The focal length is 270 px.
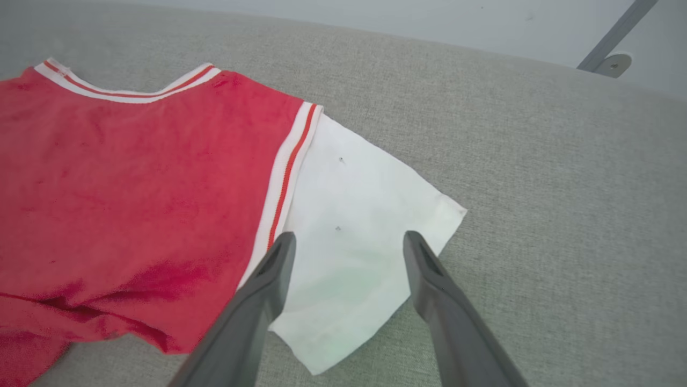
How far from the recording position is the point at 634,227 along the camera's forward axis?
0.180 meters

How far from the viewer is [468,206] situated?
0.594 feet

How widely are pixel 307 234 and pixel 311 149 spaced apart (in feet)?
0.204

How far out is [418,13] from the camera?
0.365 meters

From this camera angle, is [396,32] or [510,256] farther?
[396,32]

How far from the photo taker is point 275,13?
0.398m

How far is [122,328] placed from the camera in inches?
5.34

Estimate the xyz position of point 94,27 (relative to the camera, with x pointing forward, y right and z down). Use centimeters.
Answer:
(27.4, -27.0, -17.8)

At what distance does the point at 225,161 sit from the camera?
0.186 metres

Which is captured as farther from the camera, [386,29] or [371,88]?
[386,29]

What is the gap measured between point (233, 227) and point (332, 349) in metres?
0.093

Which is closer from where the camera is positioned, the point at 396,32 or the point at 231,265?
the point at 231,265

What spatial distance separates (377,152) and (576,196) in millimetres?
148

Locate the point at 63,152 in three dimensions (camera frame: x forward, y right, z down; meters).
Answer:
(0.184, -0.203, -0.027)

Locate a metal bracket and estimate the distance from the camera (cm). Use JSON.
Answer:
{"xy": [612, 58], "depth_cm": 36.7}

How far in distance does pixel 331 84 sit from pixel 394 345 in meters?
0.200

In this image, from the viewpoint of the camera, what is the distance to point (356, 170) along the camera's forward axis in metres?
0.189

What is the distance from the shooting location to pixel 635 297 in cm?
15.9
